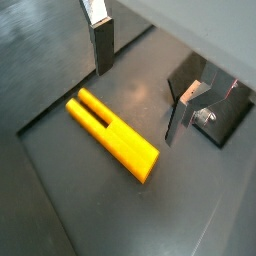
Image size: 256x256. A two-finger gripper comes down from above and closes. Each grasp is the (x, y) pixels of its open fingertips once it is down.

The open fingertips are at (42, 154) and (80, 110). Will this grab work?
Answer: No

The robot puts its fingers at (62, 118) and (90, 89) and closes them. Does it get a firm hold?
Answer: No

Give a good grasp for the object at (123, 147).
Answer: [[94, 151], [122, 115]]

